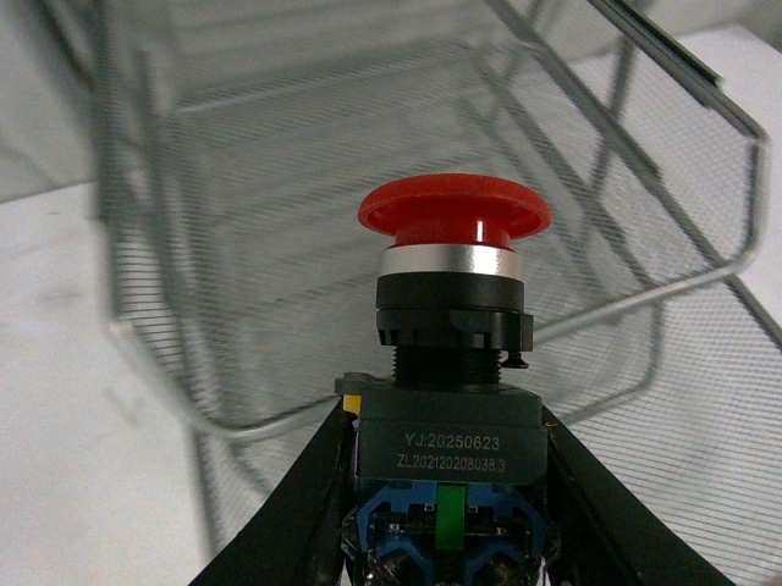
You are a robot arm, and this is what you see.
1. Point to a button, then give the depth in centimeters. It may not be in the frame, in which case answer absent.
<451, 219>, 8.5 cm
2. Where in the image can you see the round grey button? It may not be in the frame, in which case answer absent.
absent
